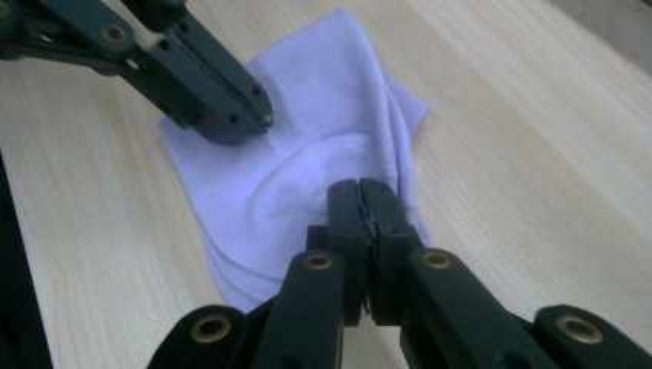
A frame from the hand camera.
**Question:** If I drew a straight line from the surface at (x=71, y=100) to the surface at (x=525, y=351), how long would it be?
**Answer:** Looks like 187 mm.

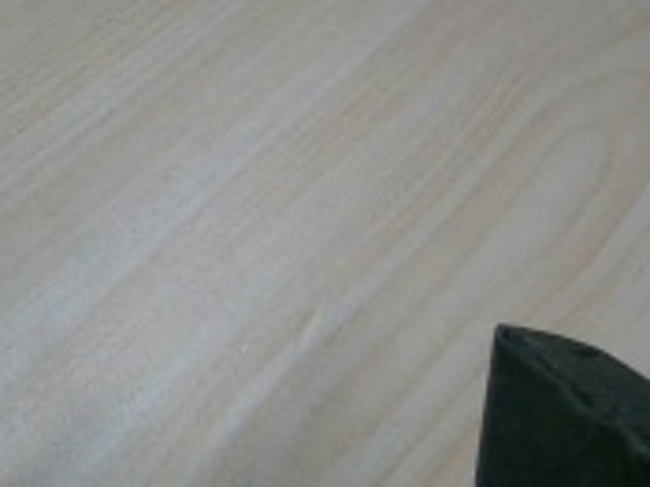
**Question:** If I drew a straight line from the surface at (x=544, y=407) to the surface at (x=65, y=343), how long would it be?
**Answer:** Looks like 76 mm.

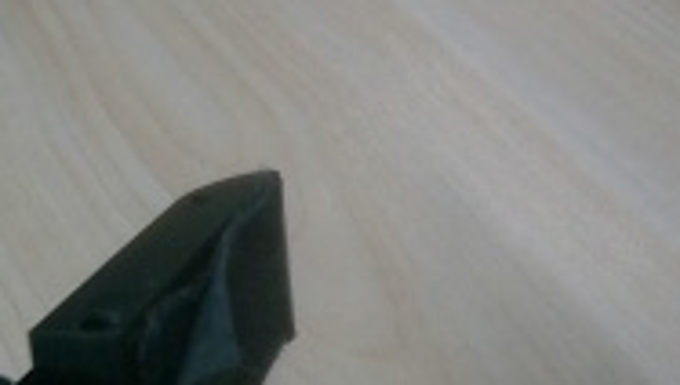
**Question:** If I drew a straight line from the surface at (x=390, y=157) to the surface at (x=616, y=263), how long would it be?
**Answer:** Looks like 49 mm.

